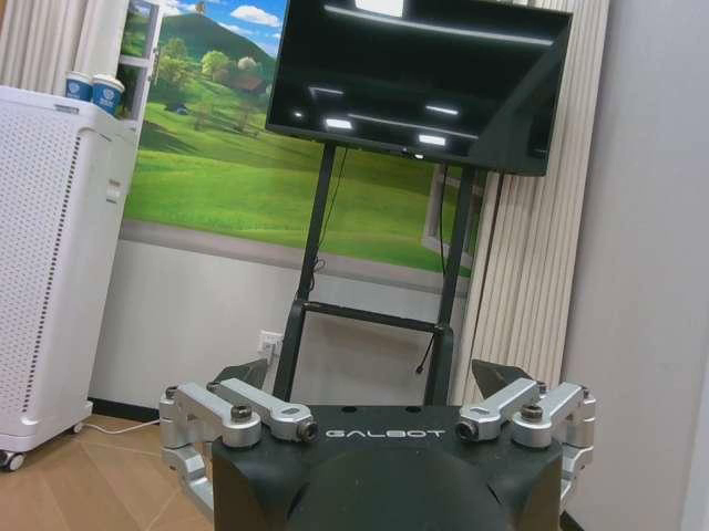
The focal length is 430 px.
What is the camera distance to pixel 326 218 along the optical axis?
5.572ft

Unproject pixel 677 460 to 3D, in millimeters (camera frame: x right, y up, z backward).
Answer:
(801, -472, -1048)

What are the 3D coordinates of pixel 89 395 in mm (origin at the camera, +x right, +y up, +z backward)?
(-1014, -502, -1684)

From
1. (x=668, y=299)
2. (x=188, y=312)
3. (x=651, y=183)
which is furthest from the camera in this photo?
(x=188, y=312)

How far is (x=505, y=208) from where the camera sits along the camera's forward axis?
157.4 centimetres

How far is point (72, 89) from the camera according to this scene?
134.0cm

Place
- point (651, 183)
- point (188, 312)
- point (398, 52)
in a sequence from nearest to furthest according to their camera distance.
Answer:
point (651, 183)
point (398, 52)
point (188, 312)

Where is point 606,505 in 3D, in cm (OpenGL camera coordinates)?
(75.4, -69.6, -125.5)

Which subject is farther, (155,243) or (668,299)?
(155,243)

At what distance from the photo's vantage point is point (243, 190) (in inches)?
66.89

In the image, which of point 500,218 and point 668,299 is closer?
point 668,299

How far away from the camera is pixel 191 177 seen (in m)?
1.697

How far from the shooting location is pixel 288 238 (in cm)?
169.8

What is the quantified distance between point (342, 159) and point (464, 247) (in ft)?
1.911

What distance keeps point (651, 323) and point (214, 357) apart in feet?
4.815

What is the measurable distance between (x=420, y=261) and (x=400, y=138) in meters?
0.489

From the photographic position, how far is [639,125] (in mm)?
1387

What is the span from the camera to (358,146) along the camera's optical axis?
1.482m

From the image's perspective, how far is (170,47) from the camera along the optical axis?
5.591 ft

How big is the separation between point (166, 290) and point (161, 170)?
47.0 cm

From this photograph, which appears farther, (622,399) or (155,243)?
(155,243)

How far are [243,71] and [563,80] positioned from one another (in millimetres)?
1220

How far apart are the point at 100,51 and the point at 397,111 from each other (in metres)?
1.119
